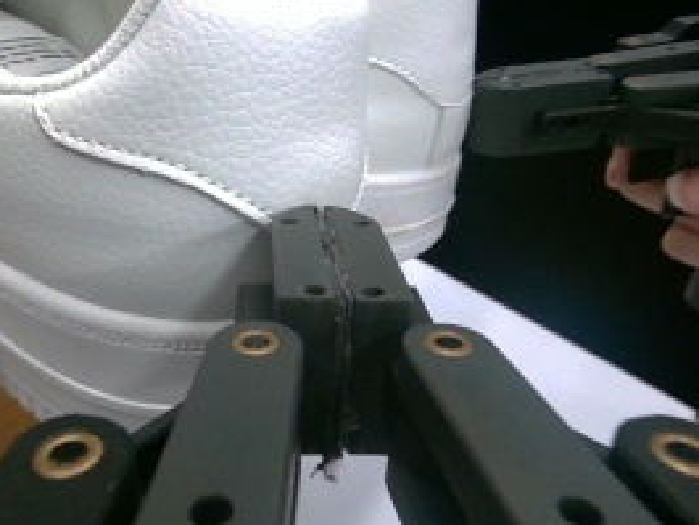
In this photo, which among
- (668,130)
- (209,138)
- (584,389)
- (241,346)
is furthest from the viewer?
(584,389)

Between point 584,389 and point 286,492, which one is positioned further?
point 584,389

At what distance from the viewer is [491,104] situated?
7.91 inches

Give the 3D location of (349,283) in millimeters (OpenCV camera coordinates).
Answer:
(0, 3, 91)

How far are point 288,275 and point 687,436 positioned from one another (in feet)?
0.182

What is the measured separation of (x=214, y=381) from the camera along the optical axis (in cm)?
6.7

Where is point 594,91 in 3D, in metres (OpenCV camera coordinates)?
(0.082, -0.058, 0.204)

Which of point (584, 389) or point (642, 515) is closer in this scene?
point (642, 515)

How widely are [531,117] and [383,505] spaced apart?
261 millimetres

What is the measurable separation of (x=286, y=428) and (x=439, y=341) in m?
0.028

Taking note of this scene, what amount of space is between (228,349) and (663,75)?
0.193 metres

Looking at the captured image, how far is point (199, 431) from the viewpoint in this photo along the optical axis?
5.9cm

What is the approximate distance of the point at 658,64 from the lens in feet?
0.707

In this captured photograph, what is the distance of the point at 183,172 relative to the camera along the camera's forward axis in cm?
13.0

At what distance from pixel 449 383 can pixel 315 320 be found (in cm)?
2.4

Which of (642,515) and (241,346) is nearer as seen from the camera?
(642,515)

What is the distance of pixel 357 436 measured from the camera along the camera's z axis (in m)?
0.089

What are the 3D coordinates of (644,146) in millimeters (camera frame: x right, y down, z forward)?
(101, -40, 210)

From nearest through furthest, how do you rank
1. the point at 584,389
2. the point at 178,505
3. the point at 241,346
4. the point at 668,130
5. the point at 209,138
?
the point at 178,505, the point at 241,346, the point at 209,138, the point at 668,130, the point at 584,389

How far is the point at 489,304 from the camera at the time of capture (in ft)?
1.883

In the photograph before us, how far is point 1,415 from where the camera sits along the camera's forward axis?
324 mm

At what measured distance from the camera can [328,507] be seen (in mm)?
350

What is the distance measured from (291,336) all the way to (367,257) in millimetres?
28
